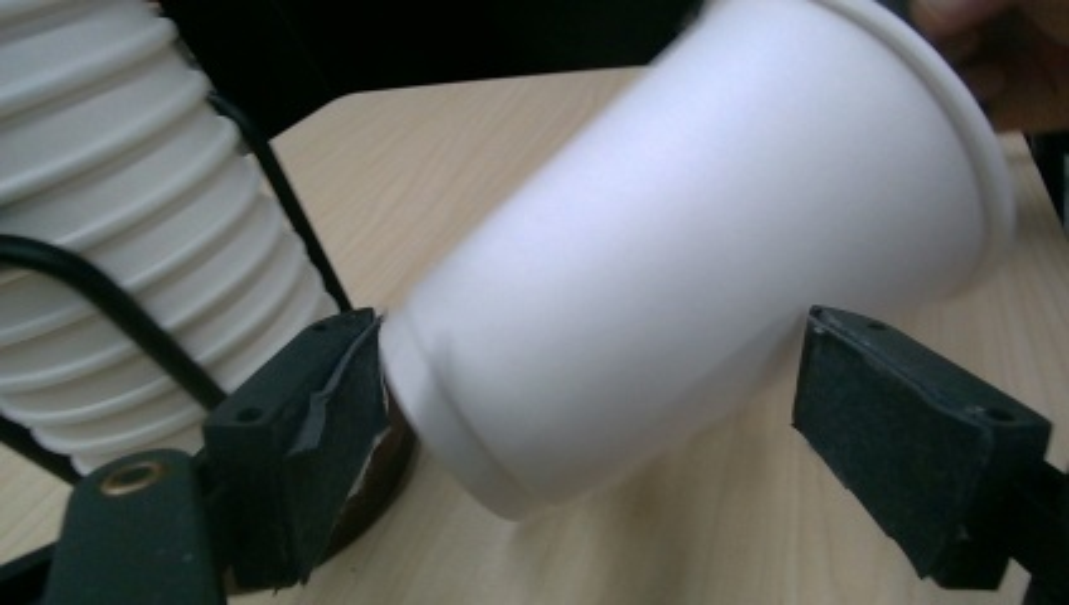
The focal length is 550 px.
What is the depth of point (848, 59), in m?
0.11
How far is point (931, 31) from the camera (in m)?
0.13
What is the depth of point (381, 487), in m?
0.19
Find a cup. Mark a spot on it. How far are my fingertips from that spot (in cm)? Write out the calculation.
Where the fingertips would meet: at (581, 338), depth: about 11.4 cm
Cup: at (681, 253), depth: about 11.1 cm
Ahead = object depth - fingertip depth = 11.1 - 11.4 = -0.3 cm
Right of the fingertips: about 2.0 cm
Down from the fingertips: about -1.7 cm
Straight-line distance = sqrt(ahead^2 + right^2 + down^2) = sqrt((-0.3)^2 + 2.0^2 + (-1.7)^2) = 2.6 cm
